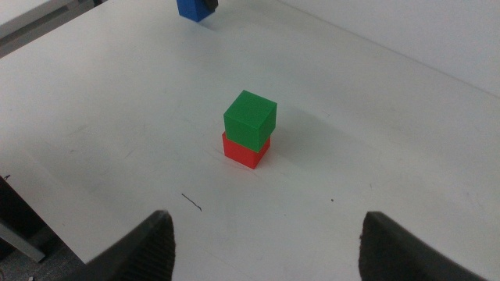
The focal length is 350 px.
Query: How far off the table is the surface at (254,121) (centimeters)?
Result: 9.6 cm
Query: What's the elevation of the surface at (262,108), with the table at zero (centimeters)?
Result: 9.6 cm
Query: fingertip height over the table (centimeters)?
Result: 31.3 cm
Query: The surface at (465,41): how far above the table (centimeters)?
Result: 7.0 cm
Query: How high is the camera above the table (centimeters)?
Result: 42.7 cm
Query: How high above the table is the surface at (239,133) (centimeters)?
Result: 6.9 cm
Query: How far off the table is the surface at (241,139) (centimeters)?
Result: 5.9 cm
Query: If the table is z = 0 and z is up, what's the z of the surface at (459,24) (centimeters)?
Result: 9.4 cm
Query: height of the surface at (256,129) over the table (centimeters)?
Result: 9.3 cm
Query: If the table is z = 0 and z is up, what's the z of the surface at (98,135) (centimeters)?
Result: 0.0 cm
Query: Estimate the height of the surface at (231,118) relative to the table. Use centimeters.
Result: 9.5 cm
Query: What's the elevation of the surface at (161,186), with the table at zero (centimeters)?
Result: 0.0 cm
